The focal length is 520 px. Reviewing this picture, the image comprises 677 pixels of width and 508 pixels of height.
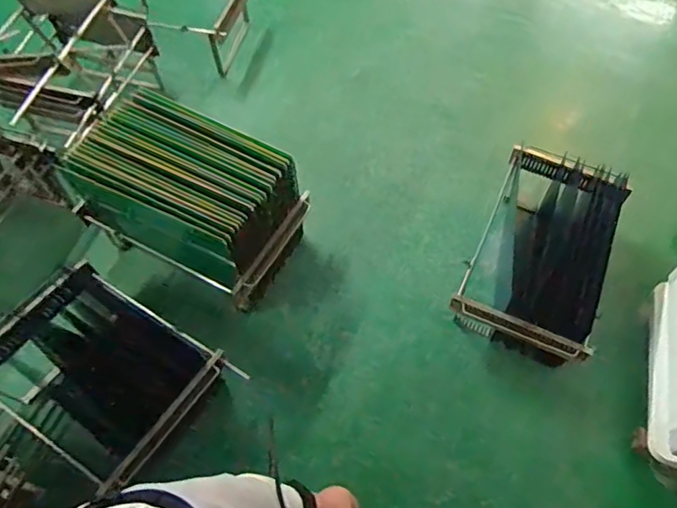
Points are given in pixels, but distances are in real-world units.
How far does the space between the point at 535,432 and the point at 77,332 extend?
4.881 feet

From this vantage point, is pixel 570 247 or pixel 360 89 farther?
pixel 360 89

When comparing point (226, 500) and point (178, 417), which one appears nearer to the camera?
point (226, 500)

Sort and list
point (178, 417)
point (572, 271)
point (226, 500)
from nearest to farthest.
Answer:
point (226, 500)
point (178, 417)
point (572, 271)

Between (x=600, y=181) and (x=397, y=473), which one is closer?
(x=397, y=473)

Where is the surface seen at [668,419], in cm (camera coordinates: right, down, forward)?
(97.9, 49.1, 143.3)

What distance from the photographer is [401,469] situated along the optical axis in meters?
1.530

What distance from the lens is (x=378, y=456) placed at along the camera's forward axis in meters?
1.561

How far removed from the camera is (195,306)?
189.5cm

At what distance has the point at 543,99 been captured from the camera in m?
2.472

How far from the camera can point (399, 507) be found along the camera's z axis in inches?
57.60

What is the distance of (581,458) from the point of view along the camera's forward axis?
1509 millimetres

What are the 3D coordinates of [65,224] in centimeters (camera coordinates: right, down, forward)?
(-95.9, -10.5, 196.2)

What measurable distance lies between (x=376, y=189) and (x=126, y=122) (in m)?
0.970

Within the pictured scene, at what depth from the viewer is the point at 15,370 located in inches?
64.89

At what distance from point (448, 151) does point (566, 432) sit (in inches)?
48.86

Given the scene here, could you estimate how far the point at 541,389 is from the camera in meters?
1.661

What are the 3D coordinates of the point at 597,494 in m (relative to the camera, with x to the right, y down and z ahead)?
(0.751, 0.696, 1.416)

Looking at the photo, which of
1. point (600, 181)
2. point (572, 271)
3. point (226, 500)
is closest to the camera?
point (226, 500)

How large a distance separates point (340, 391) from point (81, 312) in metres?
0.858

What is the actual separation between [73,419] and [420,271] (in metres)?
1.234

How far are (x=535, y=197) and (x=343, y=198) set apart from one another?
767mm

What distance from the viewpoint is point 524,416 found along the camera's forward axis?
1618mm
